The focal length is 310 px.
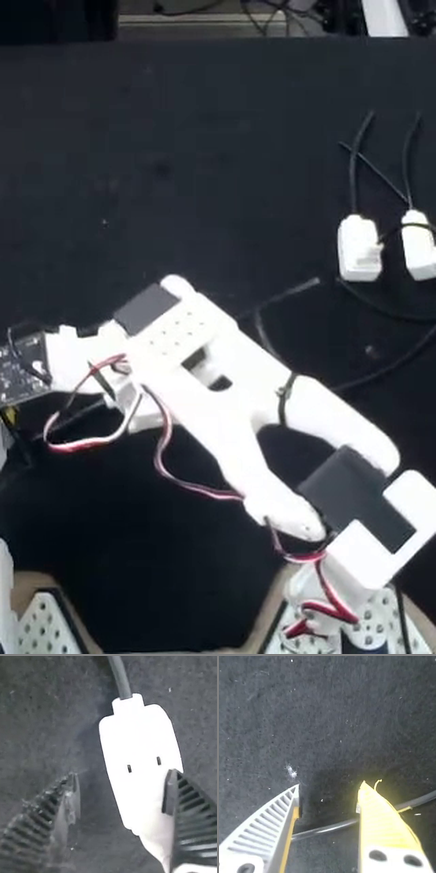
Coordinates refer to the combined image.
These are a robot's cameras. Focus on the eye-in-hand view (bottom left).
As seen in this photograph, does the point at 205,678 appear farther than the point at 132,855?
No

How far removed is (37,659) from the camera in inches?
4.56

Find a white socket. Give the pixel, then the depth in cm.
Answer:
[140,747], 11.9 cm

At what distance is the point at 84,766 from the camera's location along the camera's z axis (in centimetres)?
14.1

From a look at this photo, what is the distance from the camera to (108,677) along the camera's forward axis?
0.397ft

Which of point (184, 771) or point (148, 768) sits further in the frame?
point (184, 771)

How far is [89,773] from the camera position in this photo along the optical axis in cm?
14.3

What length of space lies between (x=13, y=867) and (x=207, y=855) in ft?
0.17

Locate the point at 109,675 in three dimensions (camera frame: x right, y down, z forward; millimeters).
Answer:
(0, -35, 120)

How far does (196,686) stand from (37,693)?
2.57 inches

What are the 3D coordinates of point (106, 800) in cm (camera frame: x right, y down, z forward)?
(-0.1, 1.8, 15.2)

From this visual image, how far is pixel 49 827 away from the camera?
0.10 m

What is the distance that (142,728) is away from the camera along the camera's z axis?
11.8cm

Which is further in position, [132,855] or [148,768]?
[132,855]

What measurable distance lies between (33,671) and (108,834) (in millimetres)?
90

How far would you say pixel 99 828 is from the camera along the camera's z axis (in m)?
0.16

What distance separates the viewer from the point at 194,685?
124 millimetres

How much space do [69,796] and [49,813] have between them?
0.01m
